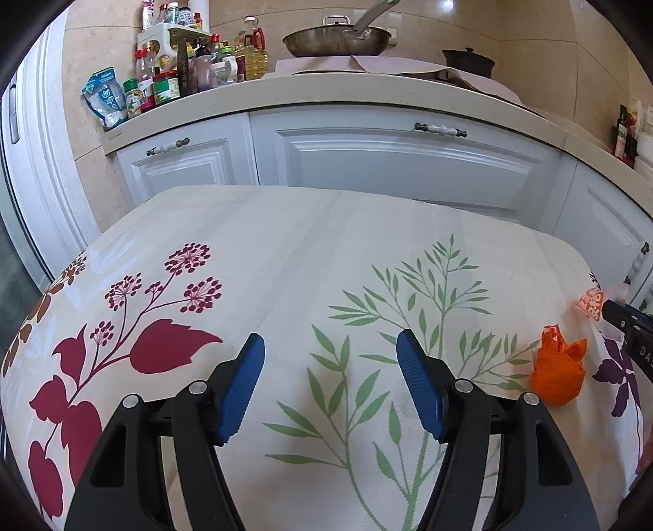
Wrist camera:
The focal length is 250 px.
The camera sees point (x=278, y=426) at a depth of 118 mm.
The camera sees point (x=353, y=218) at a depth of 278 mm.
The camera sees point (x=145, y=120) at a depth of 365 mm.
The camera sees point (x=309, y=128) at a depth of 437 mm.
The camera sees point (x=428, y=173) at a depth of 494 mm.
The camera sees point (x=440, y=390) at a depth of 74 mm.
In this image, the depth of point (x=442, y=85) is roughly 345 mm.
